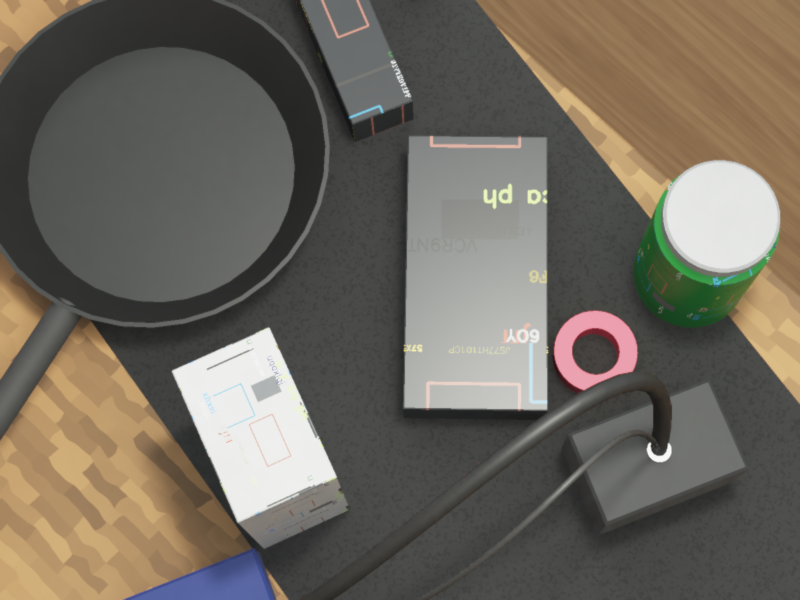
Please report the distance between the lens and the jar at x=706, y=243.
(a) 72.4 centimetres
(b) 105.2 centimetres
Answer: b
Calculate the distance from the box at x=476, y=278 to the pan at x=152, y=168.
(a) 34.3 centimetres
(b) 24.3 centimetres
Answer: b
I want to know how far the pan at x=152, y=168 is from the camera.
(a) 122.0 centimetres
(b) 29.3 centimetres
(c) 59.8 centimetres
Answer: a
